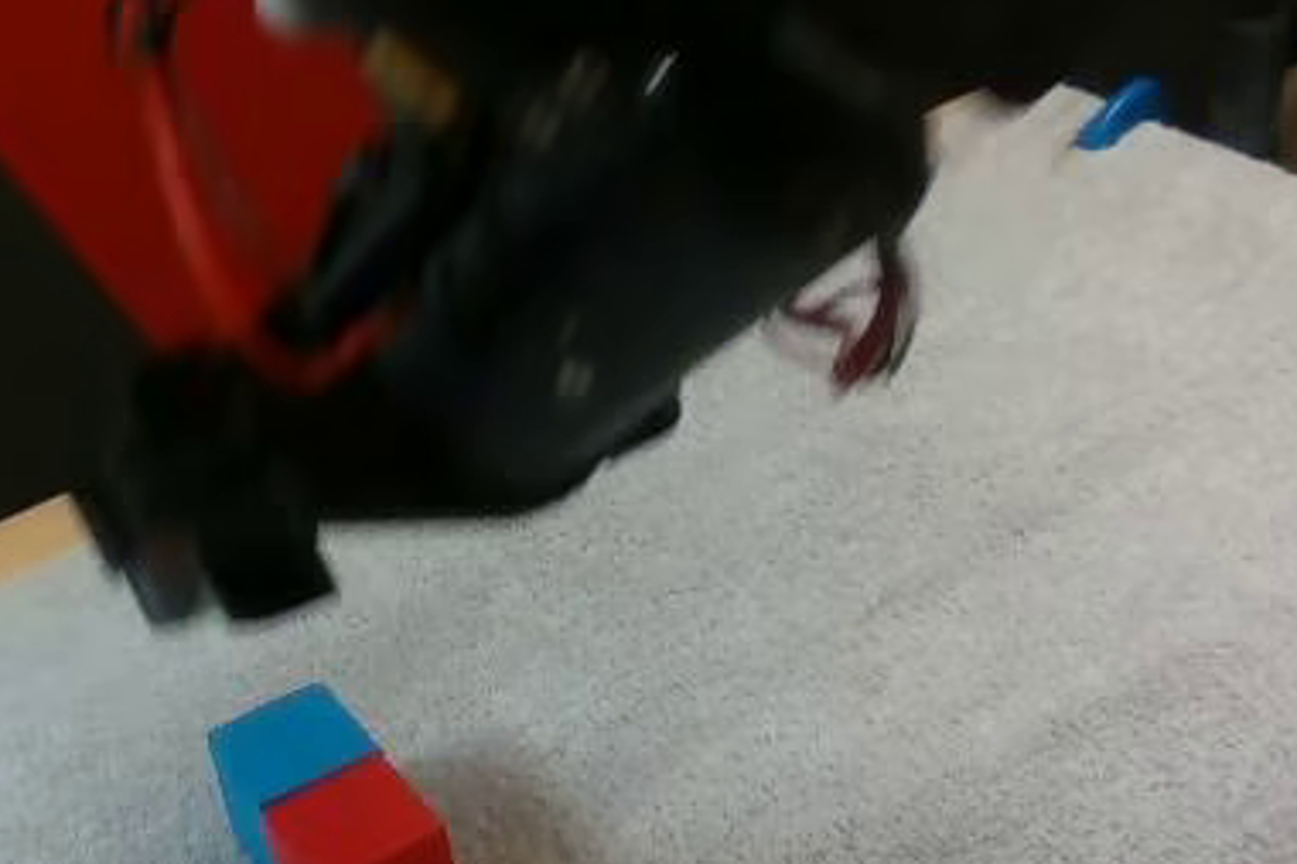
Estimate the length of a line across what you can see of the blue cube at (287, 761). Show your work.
True size ≈ 4.8 cm
Endpoints: (228, 821), (342, 707)
Size in the image = √((342 - 228)² + (821 - 707)²) = 161 px
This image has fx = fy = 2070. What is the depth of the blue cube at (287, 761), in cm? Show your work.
Distance from the camera = focal length · true size / size in the image = 2070 · 4.8 / 161 = 61.7 cm
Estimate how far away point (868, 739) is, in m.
0.63
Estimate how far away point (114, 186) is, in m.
1.10
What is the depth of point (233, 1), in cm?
108.0
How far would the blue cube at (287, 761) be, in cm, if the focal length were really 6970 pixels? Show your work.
Distance from the camera = focal length · true size / size in the image = 6970 · 4.8 / 161 = 207.8 cm
